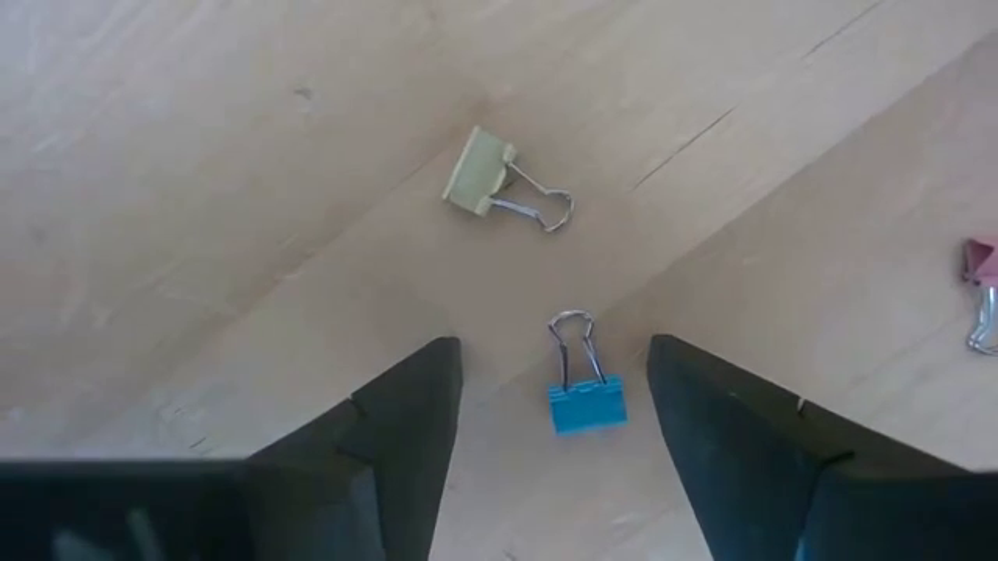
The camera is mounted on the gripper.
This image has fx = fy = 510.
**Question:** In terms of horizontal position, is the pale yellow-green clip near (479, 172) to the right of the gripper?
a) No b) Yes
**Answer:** a) No

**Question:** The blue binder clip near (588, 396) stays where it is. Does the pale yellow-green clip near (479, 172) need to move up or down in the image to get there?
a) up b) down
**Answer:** b) down

